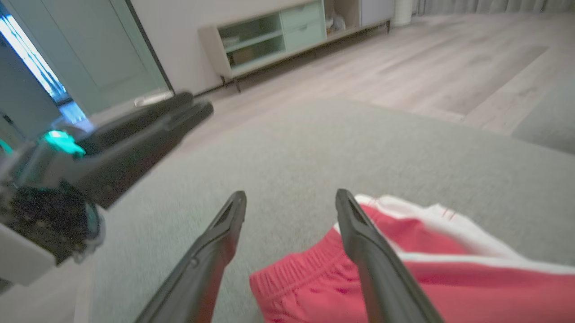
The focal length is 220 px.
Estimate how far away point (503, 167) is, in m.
0.21
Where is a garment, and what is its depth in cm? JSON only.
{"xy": [316, 277], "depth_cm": 13.4}
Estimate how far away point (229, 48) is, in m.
1.71
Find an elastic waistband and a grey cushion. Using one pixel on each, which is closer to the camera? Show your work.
Elastic waistband: pixel (286, 275), depth ≈ 14.0 cm
Grey cushion: pixel (326, 145), depth ≈ 30.2 cm
Compare the depths: 14.0 < 30.2
Answer: elastic waistband
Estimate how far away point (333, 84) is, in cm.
156.4
